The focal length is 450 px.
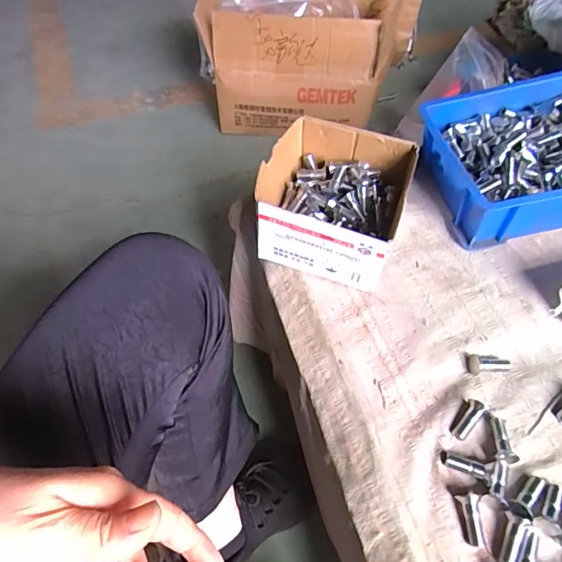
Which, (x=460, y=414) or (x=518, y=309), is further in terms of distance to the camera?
(x=518, y=309)

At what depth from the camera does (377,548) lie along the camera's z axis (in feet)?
1.116

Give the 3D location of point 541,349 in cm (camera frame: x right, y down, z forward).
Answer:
(25.1, 6.6, 43.1)

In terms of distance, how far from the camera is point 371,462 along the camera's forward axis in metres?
0.362

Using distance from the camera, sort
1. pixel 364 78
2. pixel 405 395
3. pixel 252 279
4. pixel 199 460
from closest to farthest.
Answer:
pixel 405 395 → pixel 199 460 → pixel 252 279 → pixel 364 78

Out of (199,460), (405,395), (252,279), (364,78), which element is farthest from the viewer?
(364,78)

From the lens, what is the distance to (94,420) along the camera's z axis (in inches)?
13.69

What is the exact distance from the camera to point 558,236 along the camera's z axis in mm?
505

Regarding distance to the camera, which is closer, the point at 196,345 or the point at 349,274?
the point at 196,345

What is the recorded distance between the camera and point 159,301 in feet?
1.192

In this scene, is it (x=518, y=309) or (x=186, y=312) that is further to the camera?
(x=518, y=309)

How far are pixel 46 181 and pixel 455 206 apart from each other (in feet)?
2.914

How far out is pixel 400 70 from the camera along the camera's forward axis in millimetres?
1308

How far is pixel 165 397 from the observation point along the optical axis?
36.9 centimetres

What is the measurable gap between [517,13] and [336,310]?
4.769ft

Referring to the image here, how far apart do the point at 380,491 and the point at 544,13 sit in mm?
1493

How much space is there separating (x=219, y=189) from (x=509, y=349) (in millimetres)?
720

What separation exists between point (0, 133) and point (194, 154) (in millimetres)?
509

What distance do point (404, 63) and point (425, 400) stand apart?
120.1 centimetres

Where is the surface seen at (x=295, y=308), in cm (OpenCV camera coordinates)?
(1.5, 2.8, 45.3)

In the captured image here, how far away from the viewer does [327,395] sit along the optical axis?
15.97 inches

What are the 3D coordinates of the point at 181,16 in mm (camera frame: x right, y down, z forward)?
(-322, -862, 1456)

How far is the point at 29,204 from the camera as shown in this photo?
0.972 m
